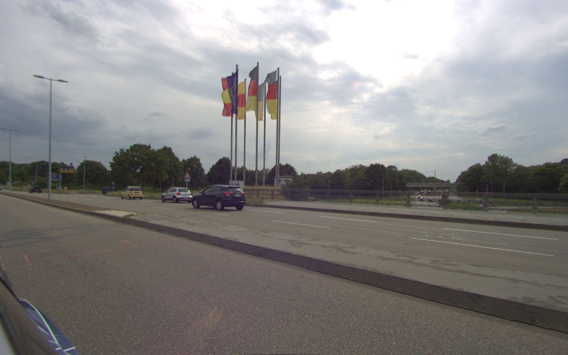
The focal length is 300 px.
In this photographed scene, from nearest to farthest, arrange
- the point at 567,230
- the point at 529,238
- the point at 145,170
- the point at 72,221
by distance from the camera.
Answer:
the point at 529,238 → the point at 72,221 → the point at 567,230 → the point at 145,170

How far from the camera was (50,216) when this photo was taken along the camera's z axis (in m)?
12.1

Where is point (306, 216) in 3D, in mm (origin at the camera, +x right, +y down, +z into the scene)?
(1262, 1828, 14045)

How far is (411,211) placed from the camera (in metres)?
16.2

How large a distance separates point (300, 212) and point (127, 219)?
868cm

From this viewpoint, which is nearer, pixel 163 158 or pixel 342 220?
pixel 342 220

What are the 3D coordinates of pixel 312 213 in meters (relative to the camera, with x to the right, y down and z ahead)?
(1.82, 1.96, 16.14)

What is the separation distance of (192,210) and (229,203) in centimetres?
259

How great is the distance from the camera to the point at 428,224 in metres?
11.7

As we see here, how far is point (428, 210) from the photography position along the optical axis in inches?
649

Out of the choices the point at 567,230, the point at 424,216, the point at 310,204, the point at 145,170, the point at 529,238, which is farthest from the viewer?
the point at 145,170

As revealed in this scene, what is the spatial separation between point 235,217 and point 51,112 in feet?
75.3

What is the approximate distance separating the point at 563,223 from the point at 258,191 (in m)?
13.8

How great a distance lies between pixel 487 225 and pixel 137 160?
7282cm

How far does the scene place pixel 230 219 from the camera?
37.6ft

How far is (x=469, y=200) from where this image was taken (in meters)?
17.5

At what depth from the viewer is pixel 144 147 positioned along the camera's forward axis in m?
76.1

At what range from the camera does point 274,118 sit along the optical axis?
161 ft

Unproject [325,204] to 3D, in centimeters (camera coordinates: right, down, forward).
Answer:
(334, 197, 2156)

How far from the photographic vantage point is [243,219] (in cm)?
1151

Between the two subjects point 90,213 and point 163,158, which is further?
point 163,158

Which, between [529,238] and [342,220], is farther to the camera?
[342,220]

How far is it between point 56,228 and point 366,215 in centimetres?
1298
